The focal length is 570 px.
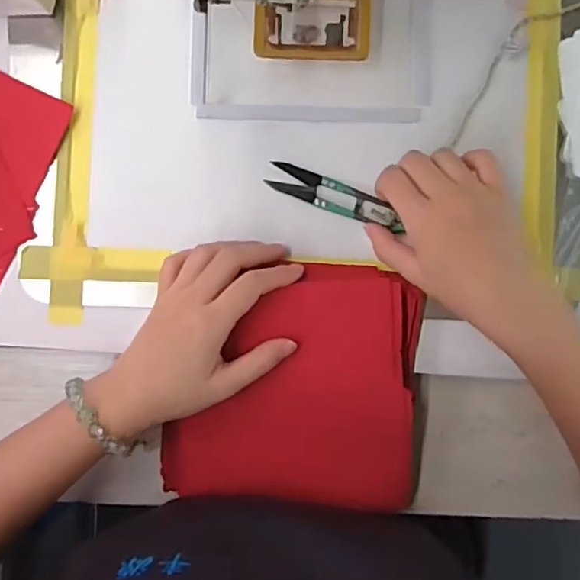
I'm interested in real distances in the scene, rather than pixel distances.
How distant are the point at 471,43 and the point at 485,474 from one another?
319mm

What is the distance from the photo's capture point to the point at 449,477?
17.12 inches

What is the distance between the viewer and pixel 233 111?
413mm

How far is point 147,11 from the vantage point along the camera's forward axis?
411mm

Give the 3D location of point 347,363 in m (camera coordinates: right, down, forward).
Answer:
(0.040, 0.050, 0.393)

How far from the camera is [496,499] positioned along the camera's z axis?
0.430 meters

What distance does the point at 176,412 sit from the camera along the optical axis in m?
0.367

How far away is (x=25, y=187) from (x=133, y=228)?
0.083 metres

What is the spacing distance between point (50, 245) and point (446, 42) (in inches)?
12.74

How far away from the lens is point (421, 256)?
1.182 feet

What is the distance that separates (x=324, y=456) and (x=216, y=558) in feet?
0.346

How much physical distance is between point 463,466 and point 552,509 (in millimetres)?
66

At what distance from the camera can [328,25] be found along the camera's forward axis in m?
0.411

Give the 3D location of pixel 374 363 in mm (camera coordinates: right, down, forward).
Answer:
(58, 50, 392)

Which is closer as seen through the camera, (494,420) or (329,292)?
(329,292)

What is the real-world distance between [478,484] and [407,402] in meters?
0.101

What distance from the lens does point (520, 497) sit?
425 millimetres

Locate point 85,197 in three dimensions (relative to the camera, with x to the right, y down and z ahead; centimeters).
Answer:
(-14.9, -6.8, 41.4)

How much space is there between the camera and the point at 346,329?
391 millimetres
